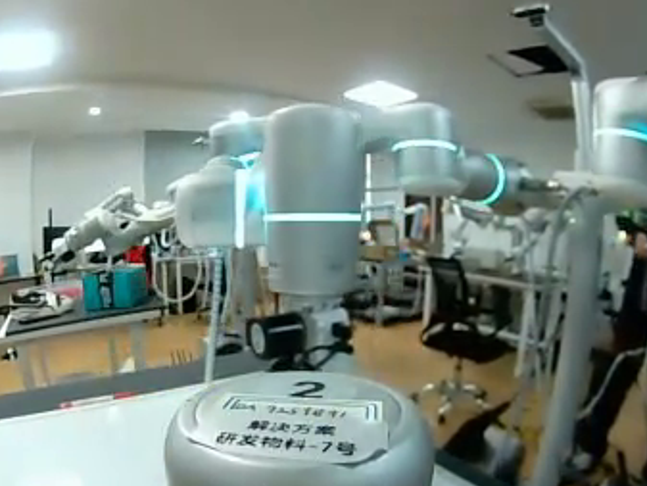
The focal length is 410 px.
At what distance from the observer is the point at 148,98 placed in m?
3.913

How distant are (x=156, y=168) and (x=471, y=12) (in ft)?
13.381

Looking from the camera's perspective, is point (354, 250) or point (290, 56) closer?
point (354, 250)

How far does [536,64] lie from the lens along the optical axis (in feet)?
9.815

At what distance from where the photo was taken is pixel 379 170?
18.798 ft

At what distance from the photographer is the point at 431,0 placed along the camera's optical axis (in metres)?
2.370

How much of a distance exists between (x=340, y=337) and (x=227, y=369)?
49.4 cm

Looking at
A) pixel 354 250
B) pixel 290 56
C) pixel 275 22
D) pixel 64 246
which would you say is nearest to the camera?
pixel 354 250

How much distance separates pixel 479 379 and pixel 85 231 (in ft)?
8.989

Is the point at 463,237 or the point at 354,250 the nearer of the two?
the point at 354,250

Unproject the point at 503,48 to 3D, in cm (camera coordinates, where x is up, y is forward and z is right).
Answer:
(169.6, 288.4, 146.3)

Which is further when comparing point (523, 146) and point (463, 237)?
point (523, 146)

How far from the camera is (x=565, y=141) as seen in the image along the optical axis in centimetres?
406.3

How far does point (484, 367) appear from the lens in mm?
3042

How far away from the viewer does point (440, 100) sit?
14.323ft

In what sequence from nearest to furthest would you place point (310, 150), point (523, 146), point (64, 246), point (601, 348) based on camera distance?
point (310, 150) < point (601, 348) < point (64, 246) < point (523, 146)

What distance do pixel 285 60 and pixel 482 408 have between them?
10.772 feet

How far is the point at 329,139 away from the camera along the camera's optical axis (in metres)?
0.378

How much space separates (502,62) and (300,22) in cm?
173.3

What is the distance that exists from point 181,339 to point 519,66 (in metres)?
4.057

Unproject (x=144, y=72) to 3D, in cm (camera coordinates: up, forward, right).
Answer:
(172.5, 339.6, -163.7)

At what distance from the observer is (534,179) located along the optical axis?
3.041 ft

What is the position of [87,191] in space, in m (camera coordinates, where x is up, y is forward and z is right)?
(0.794, 4.467, -2.897)
